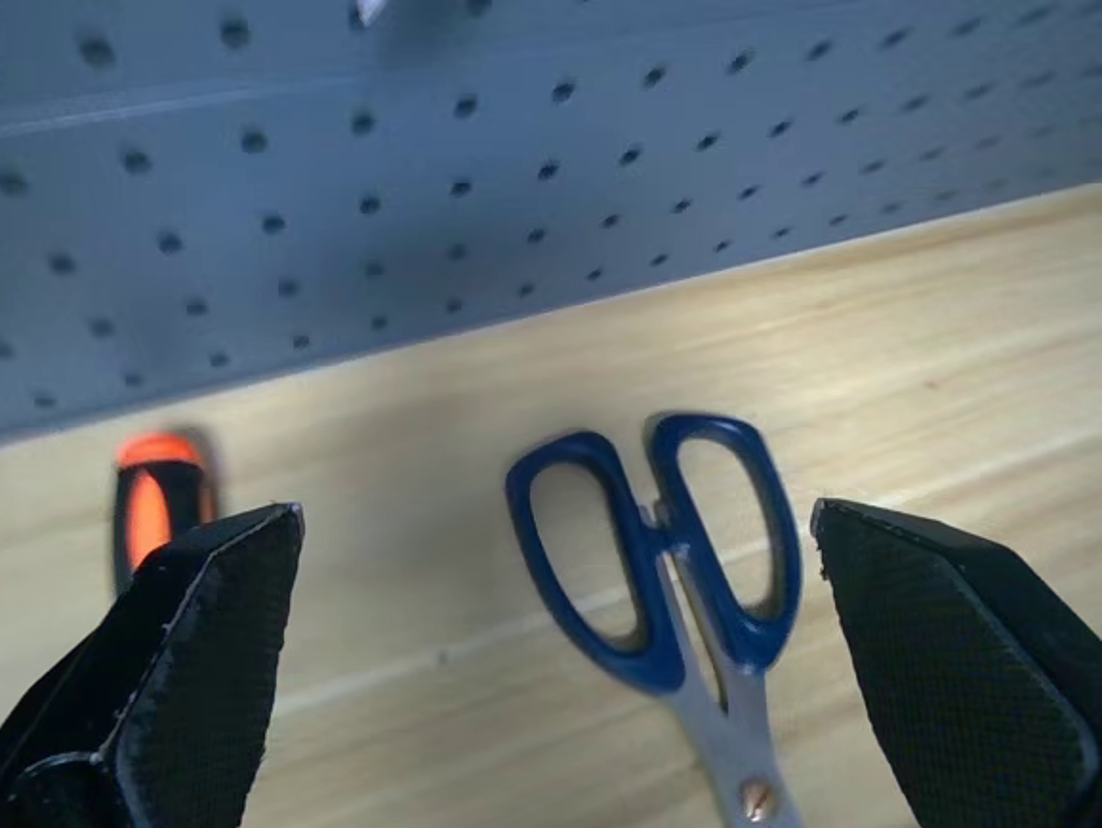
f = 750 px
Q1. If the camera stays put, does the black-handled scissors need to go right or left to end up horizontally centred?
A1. Left.

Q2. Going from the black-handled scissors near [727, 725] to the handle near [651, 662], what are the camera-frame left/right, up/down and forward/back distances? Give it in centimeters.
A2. Left: 1.9 cm, up: 1.5 cm, forward: 0.5 cm.

